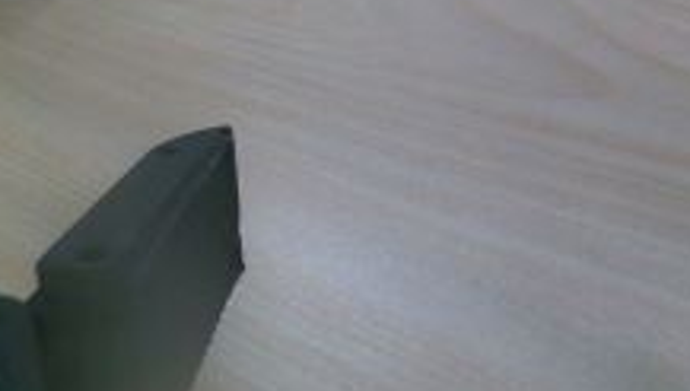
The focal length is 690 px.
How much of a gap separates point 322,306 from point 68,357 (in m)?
0.087

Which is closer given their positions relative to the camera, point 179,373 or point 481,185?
point 179,373

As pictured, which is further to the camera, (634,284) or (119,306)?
(634,284)

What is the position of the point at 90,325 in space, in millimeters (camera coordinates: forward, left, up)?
(70, 24, -12)

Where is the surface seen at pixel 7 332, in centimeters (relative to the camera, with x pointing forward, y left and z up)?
(6.7, 3.0, -1.2)

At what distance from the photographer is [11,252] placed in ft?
0.596

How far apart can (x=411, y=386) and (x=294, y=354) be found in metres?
0.026

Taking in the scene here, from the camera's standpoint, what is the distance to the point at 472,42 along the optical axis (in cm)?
18.3

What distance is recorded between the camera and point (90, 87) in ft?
0.677

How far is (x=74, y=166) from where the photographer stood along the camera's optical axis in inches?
7.55

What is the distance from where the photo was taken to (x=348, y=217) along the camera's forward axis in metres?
0.165

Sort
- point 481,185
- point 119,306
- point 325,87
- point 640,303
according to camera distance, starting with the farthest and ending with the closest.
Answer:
point 325,87 > point 481,185 > point 640,303 > point 119,306

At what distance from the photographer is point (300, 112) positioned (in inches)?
7.24

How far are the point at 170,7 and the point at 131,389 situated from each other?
16.7cm

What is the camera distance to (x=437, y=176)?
0.165 meters

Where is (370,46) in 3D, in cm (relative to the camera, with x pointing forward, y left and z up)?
(19.1, -0.7, 4.2)

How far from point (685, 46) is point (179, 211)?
0.142 meters

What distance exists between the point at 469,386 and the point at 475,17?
100mm

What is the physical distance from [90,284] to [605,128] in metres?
0.128

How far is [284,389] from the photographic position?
0.484ft

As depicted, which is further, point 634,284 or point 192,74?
point 192,74

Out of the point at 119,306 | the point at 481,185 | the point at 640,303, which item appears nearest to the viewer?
the point at 119,306

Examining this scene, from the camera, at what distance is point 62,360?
0.071m
